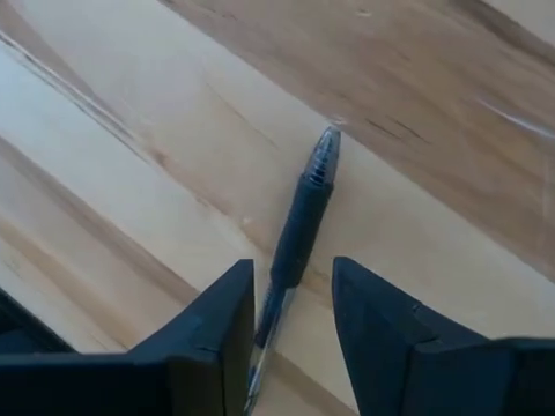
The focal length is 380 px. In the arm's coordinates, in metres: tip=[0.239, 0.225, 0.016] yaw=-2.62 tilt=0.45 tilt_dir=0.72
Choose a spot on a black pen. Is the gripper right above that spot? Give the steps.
Black pen: pixel (297, 236)
Going straight down, the gripper lands at: (311, 246)
Error right in the picture ~ -0.004 m
Error up in the picture ~ 0.002 m
Picture right, in the arm's axes = (cos(yaw), sin(yaw)) = (cos(-2.62), sin(-2.62)) = (-0.867, -0.498)
Picture up, in the arm's axes = (-sin(yaw), cos(yaw)) = (0.498, -0.867)
Move = error right * picture right + error up * picture up = -0.004 * (-0.867, -0.498) + 0.002 * (0.498, -0.867) = (0.004, 0.000) m
New position = tip + move = (0.239, 0.225) + (0.004, 0.000) = (0.243, 0.225) m
Length of the move = sqrt(0.004**2 + 0.000**2) = 0.004 m
Lined up (within 0.02 m)? 0.004 < 0.02, so yes
